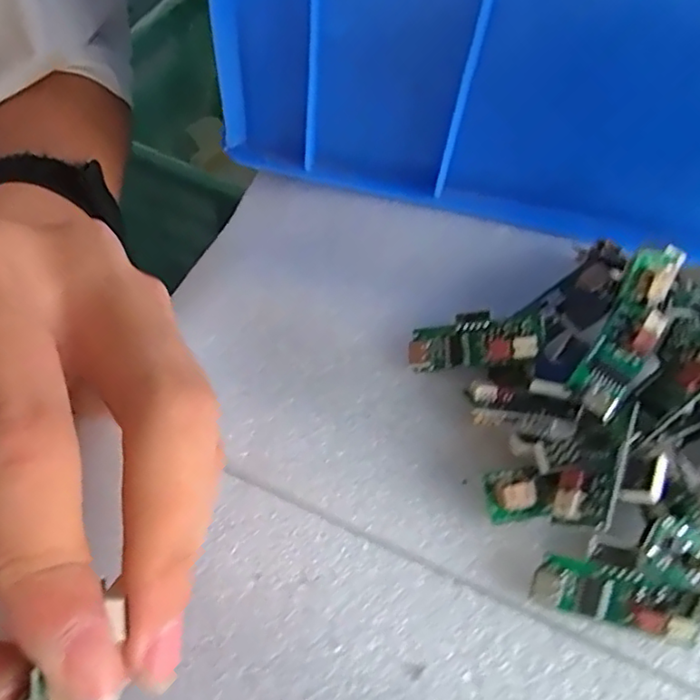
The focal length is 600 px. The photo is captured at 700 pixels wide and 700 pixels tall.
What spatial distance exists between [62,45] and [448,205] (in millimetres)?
181

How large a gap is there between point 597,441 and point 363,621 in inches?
3.12

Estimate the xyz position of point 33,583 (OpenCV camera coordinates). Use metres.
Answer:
(-0.052, 0.038, 0.090)

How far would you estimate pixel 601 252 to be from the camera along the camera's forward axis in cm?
21.4

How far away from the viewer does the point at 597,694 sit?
147mm

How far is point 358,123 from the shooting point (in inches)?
9.14

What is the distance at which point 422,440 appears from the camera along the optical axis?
0.604 feet

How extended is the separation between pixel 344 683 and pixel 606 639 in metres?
0.068

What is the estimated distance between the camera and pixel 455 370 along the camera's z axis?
0.631 ft

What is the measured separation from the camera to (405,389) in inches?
7.62

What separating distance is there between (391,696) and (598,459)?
0.269ft

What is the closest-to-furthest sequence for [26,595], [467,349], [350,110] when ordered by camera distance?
[26,595] → [467,349] → [350,110]

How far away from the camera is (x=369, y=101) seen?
0.739 ft

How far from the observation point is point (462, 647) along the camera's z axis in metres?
0.150

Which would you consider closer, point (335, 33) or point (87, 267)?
point (87, 267)

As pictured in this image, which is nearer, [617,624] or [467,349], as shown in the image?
[617,624]

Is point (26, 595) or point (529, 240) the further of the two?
point (529, 240)

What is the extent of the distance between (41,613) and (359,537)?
9.1 cm

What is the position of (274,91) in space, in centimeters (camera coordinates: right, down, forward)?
(-2.9, -9.5, 23.2)

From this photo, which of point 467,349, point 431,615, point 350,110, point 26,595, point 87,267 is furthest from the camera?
point 350,110

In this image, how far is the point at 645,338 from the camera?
178 mm

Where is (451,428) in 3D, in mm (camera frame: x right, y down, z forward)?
(30, 25, 186)
